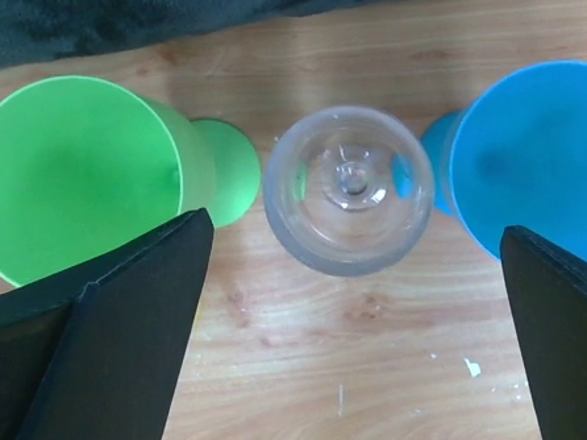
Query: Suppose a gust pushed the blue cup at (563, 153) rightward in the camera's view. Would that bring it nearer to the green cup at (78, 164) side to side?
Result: no
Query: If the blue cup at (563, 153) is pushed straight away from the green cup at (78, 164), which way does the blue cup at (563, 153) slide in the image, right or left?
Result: right
